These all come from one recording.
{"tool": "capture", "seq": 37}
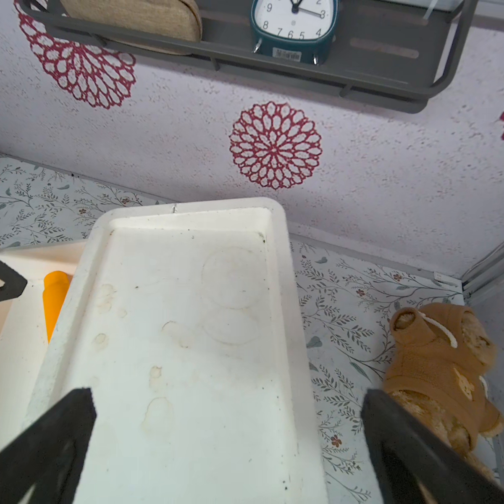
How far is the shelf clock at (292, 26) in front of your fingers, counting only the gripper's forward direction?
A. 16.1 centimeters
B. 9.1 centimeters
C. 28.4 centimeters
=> C
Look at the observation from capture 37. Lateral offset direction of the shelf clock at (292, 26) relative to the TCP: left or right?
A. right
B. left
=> A
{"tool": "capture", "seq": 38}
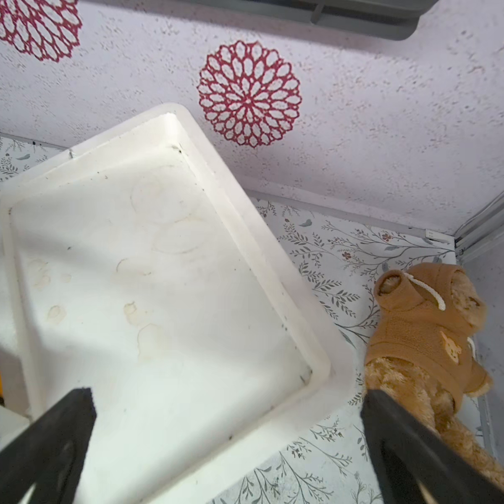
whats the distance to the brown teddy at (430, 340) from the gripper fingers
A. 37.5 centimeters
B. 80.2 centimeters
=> A
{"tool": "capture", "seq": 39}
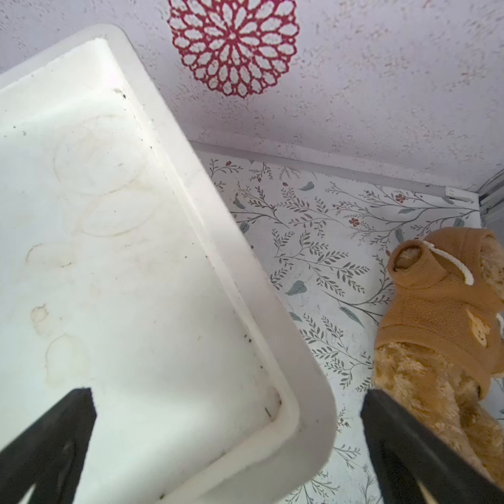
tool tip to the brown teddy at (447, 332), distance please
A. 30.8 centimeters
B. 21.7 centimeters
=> A
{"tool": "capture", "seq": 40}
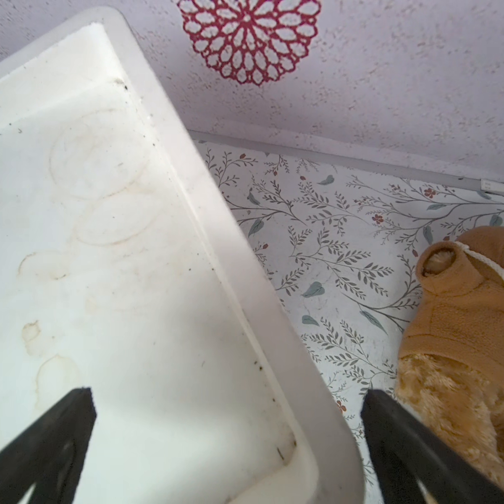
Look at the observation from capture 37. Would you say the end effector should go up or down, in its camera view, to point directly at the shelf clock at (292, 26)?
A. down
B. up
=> B
